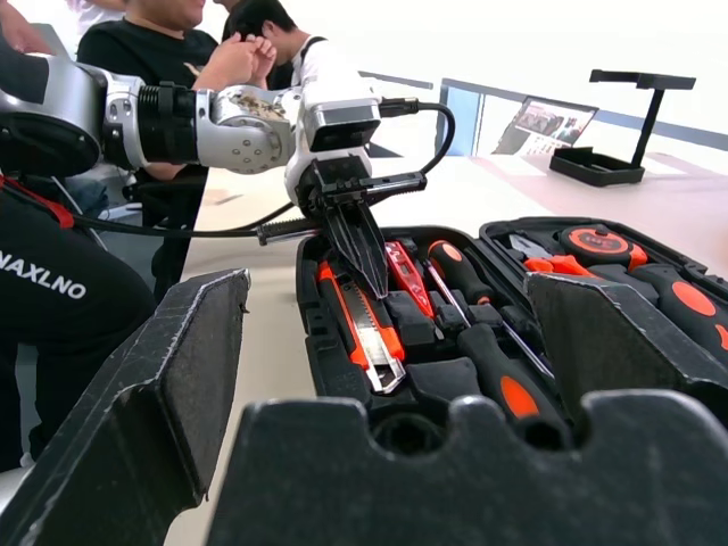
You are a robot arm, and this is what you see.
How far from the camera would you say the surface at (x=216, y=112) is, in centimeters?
33.7 cm

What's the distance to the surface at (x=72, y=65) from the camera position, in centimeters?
29.6 cm

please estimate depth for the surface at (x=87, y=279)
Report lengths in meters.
0.547 m

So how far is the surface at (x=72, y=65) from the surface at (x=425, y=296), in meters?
0.277 m

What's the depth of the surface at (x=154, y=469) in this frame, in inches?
2.4 in

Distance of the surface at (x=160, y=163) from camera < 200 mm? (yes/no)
no

